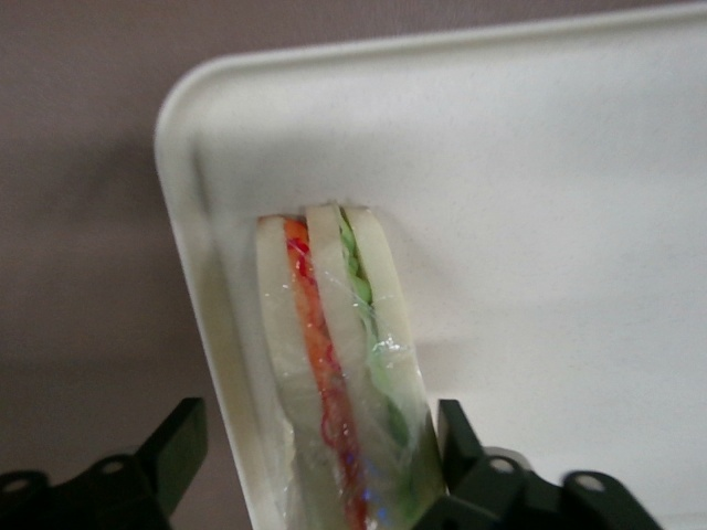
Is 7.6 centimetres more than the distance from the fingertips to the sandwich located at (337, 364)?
yes

